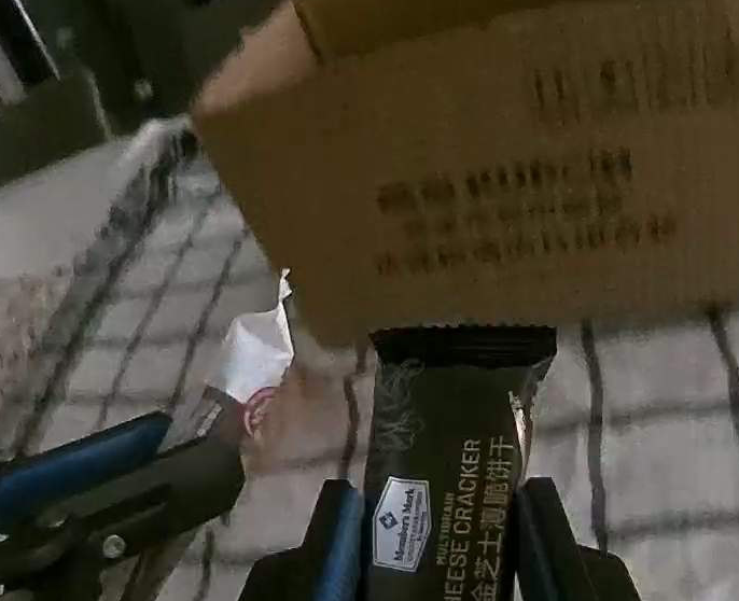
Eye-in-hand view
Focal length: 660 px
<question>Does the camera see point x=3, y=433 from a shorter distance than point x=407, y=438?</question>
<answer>nope</answer>
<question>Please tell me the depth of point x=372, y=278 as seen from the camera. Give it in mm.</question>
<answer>304 mm</answer>
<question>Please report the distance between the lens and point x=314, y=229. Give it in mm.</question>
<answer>291 mm</answer>
